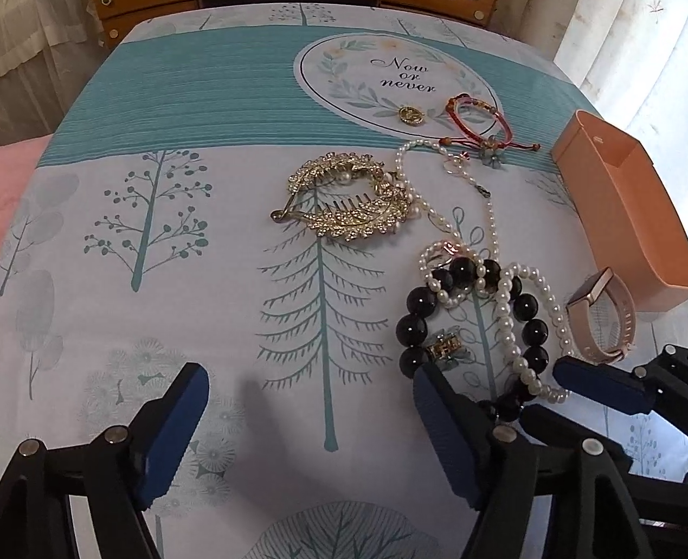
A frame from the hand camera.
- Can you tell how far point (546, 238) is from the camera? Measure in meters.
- about 0.199 meters
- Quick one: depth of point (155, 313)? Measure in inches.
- about 5.7 inches
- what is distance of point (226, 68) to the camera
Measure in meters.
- about 0.242 meters
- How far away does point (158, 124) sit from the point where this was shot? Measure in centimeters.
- about 20.1 centimeters
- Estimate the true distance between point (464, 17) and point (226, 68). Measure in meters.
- about 0.834 meters
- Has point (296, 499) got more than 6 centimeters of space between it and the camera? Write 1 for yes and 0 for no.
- 1
